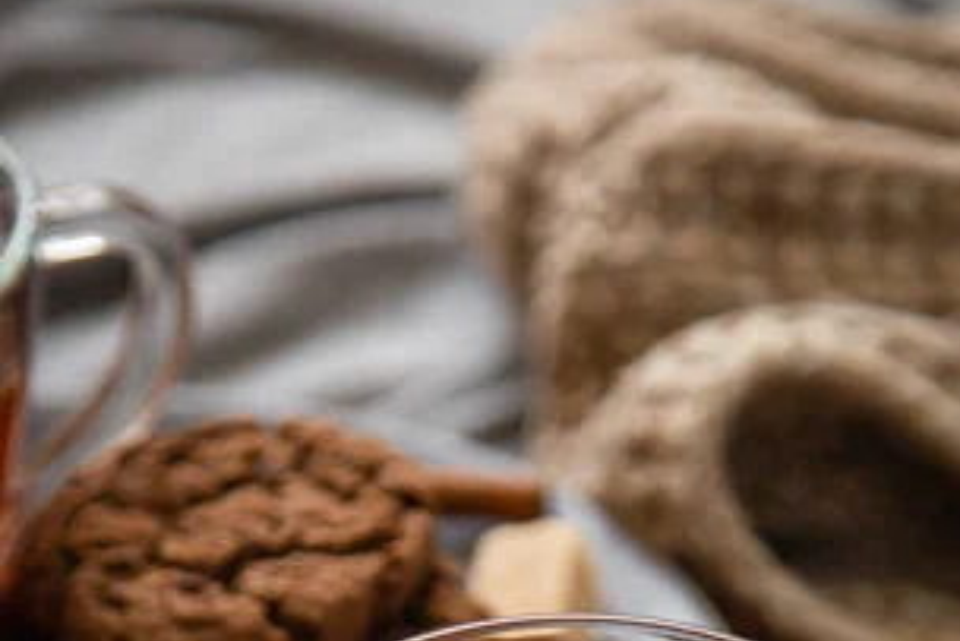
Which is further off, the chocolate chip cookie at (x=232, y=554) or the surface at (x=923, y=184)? The surface at (x=923, y=184).
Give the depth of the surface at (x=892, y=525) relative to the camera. About 0.655 meters.
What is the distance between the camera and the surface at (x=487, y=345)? About 0.759 meters.
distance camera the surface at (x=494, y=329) About 0.764 meters.
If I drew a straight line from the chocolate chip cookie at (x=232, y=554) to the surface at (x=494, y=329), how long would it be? About 0.248 meters.
